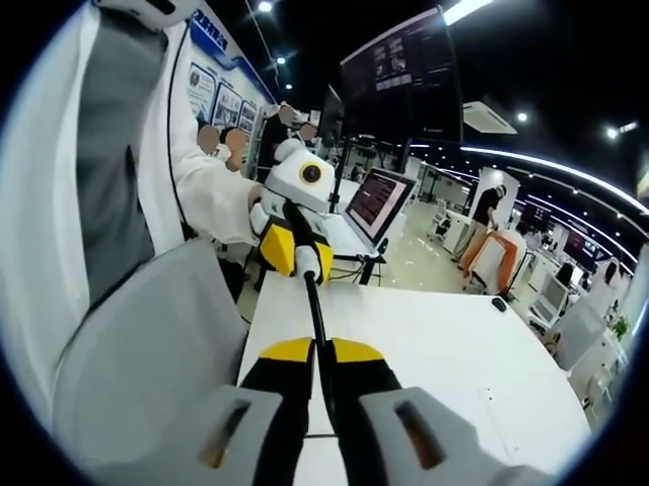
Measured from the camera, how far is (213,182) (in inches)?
11.05

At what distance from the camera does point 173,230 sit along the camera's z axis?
27.1cm

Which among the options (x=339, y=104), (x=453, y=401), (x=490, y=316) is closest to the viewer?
(x=453, y=401)

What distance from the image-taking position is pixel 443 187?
15.732 feet

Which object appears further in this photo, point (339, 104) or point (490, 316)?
point (339, 104)

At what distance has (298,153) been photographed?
0.239 meters

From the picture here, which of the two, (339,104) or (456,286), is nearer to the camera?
(339,104)

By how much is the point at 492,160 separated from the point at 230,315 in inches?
258.86

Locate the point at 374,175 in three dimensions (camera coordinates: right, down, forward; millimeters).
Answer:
(194, -261, 774)

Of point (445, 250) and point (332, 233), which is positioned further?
point (445, 250)

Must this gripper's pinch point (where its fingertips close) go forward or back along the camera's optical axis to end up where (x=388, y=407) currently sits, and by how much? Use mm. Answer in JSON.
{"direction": "back", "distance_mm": 77}

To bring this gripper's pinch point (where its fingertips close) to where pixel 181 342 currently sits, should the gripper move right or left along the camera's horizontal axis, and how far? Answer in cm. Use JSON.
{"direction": "left", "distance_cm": 22.2}

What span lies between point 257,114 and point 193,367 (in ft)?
14.490

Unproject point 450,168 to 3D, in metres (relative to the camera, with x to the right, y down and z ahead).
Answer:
(3.343, -1.985, 4.672)

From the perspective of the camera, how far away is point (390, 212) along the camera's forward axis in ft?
1.955

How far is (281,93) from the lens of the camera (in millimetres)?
3959

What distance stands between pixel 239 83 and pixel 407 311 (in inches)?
138.00

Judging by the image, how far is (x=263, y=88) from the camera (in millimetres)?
3299

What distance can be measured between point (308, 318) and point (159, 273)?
0.379 m

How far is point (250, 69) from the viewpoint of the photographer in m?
2.482

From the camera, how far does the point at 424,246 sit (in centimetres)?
375.9

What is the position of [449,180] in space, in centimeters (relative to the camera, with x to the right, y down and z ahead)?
(326.5, -163.8, 468.9)

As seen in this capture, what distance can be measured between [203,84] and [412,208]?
511.8 cm

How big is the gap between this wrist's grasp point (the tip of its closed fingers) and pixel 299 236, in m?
0.120

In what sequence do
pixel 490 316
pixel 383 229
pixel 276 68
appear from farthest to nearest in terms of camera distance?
1. pixel 276 68
2. pixel 490 316
3. pixel 383 229

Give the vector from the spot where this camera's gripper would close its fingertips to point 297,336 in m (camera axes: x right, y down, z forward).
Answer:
(-0.065, 0.154, 0.334)

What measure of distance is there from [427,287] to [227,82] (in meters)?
3.756
